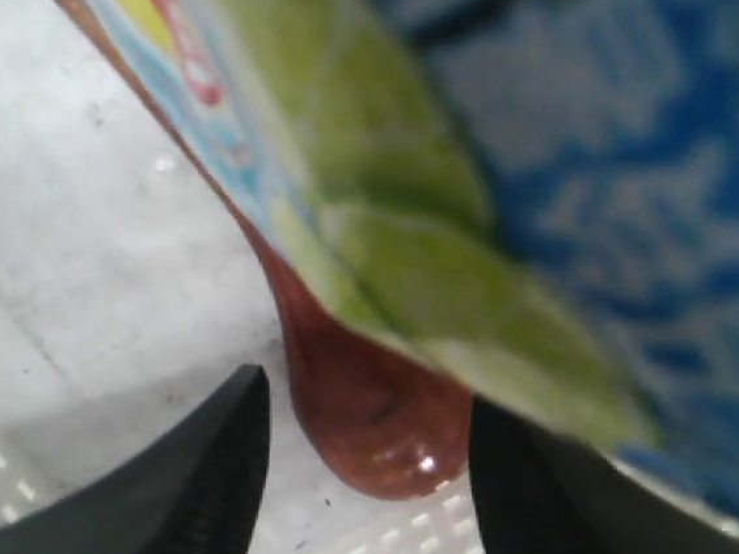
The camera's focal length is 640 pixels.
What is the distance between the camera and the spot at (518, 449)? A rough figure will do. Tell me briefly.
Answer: Seen from the camera, the spot at (518, 449) lies at a depth of 9 cm.
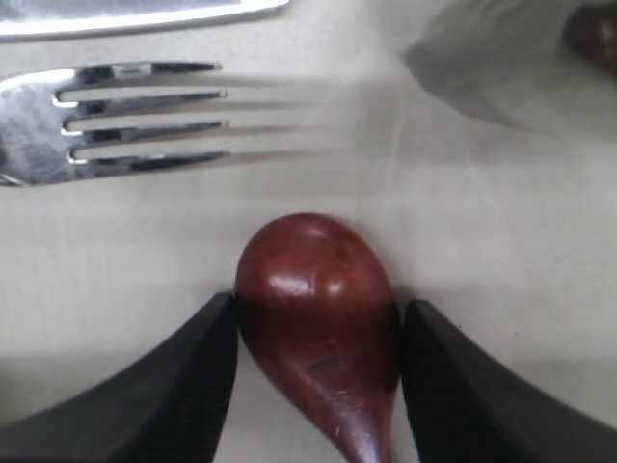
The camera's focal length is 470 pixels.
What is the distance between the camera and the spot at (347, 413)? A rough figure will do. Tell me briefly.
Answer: Seen from the camera, the spot at (347, 413) lies at a depth of 11 cm.
